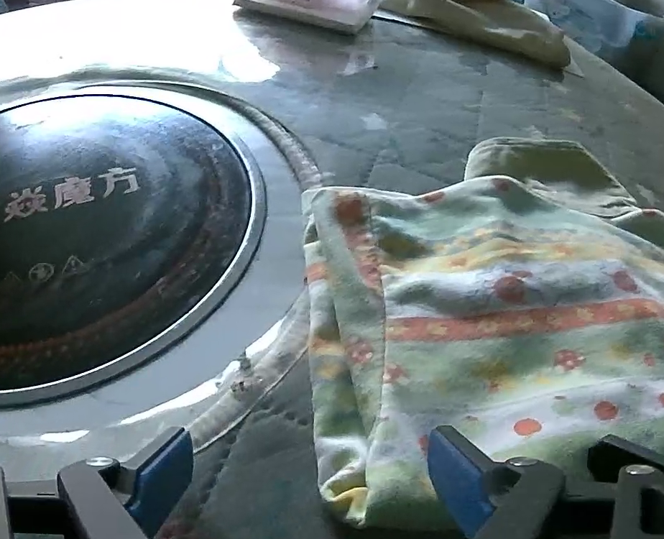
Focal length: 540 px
Operator: Point (405, 75) is how far from the camera, in centimeters? Round it. Answer in JSON.
Robot: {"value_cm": 40}
Operator: Answer this for the image: point (488, 245) closer to the camera than point (598, 399)? Answer in JSON.
Robot: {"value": false}
Operator: Point (514, 141) and point (488, 245): distance, in centimeters? Round it. Answer in JSON.
Robot: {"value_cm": 11}
